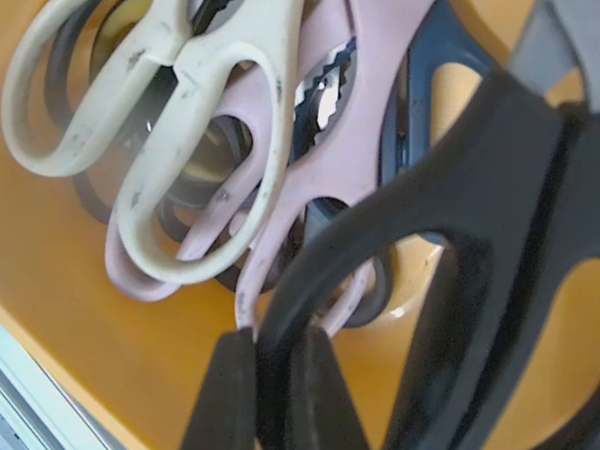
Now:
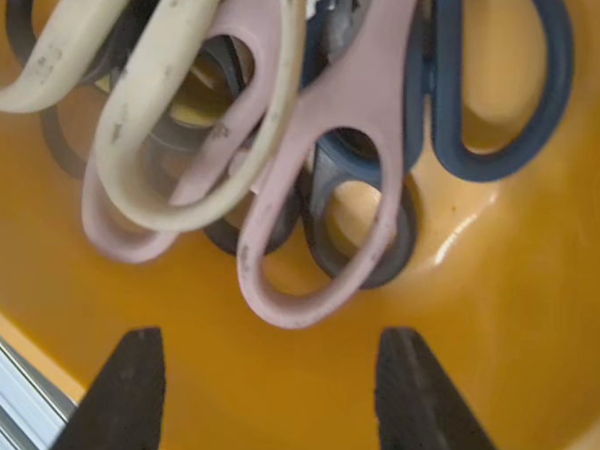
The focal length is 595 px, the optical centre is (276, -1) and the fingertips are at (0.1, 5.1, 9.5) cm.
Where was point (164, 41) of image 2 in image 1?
[176, 127]
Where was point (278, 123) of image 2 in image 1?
[270, 198]
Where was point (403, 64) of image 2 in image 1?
[378, 146]
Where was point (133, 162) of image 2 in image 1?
[148, 223]
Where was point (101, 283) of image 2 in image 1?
[119, 317]
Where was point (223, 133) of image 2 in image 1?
[225, 197]
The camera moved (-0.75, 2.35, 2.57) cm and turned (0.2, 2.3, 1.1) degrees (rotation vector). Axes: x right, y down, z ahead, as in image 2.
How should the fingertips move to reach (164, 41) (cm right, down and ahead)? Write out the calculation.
Match in image 1: (176, 127)
Lens distortion: small, but non-square pixels can throw off triangulation
Depth ≈ 13.2 cm
Right of the camera = (x - centre x) * depth / focal length = (164 - 276) * 13.2 / 595 = -2.5 cm
Down from the camera = (y - centre y) * depth / focal length = (41 - (-1)) * 13.2 / 595 = 0.9 cm
Offset = (right, down, depth) - fingertips = (-2.5, 0.9, 13.2) - (0.1, 5.1, 9.5) = (-2.6, -4.2, 3.7) cm
If I closed now, would that point be between the fingertips? no
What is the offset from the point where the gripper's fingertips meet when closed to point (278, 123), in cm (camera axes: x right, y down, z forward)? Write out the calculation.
Match in image 1: (270, 198)
Lens distortion: small, but non-square pixels can throw off triangulation
Depth ≈ 13.2 cm
Right of the camera ≈ 0.0 cm
Down from the camera ≈ 2.6 cm
Offset = (right, down, depth) - fingertips = (0.0, 2.6, 13.2) - (0.1, 5.1, 9.5) = (-0.1, -2.5, 3.7) cm
If I closed now, would that point be between the fingertips? no
